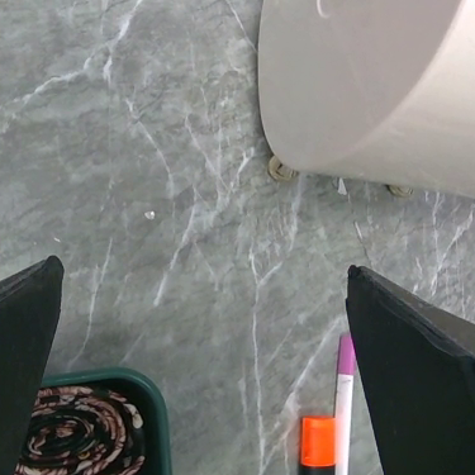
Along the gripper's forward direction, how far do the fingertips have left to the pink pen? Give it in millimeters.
That'd be 65 mm.
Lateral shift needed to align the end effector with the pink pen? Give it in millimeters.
103 mm to the right, more or less.
